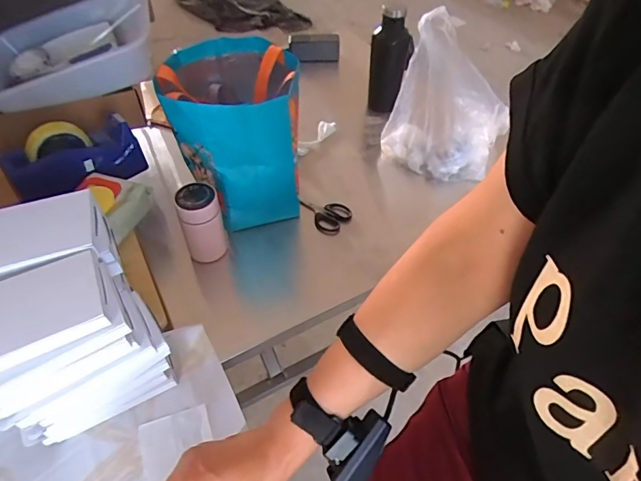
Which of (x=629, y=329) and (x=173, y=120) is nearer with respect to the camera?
(x=629, y=329)

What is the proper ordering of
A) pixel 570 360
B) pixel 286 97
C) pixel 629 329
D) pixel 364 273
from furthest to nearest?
pixel 364 273 > pixel 286 97 > pixel 570 360 > pixel 629 329

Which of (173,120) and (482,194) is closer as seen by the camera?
(482,194)

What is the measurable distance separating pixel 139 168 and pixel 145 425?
47.3cm

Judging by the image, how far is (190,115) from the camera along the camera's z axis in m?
0.628

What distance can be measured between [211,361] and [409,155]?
1.865 ft

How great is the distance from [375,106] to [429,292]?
0.754 metres

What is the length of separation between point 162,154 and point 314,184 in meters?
0.360

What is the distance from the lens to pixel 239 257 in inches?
30.35

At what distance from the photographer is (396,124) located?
90.7cm

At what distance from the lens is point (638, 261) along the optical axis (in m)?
0.218

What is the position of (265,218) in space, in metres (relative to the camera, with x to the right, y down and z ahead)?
(-0.099, -0.039, 0.785)

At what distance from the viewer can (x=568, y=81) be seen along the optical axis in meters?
0.255

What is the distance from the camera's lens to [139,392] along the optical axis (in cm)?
51.1

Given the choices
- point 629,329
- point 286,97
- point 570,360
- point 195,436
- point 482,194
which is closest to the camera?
point 629,329

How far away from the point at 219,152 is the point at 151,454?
16.33 inches

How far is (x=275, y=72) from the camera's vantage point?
0.701 m

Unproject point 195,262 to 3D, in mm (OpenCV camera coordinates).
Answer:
(-209, 36, 731)

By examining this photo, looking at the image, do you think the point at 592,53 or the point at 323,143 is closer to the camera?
the point at 592,53

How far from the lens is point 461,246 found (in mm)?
358

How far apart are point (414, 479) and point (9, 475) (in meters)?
0.440

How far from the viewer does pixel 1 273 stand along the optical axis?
0.434 metres

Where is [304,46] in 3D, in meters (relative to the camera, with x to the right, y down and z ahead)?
(-0.043, -0.528, 1.201)
